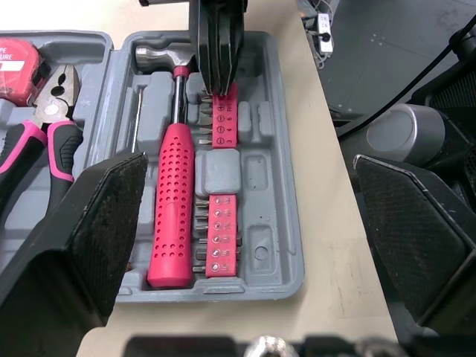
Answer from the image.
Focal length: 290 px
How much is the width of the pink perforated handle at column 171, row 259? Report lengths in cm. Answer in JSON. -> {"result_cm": 2.1}
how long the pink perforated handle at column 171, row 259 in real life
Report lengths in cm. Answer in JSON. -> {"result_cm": 10.2}
